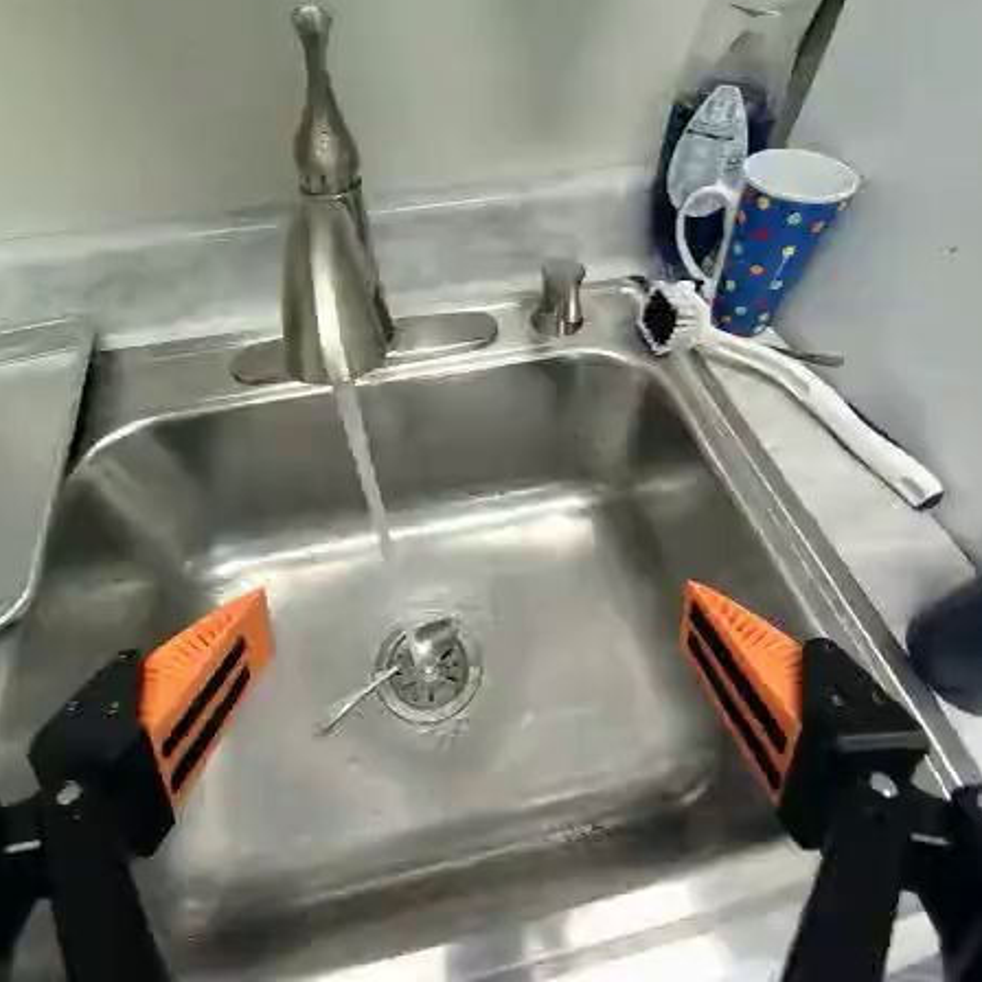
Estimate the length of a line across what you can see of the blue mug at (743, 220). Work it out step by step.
Physical size ≈ 11.0 cm
Edge pixels: (698, 191), (807, 261)
Size in the image = √((807 - 698)² + (261 - 191)²) = 130 px
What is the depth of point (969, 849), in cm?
9.4
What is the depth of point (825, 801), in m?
0.11
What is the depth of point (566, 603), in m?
0.57
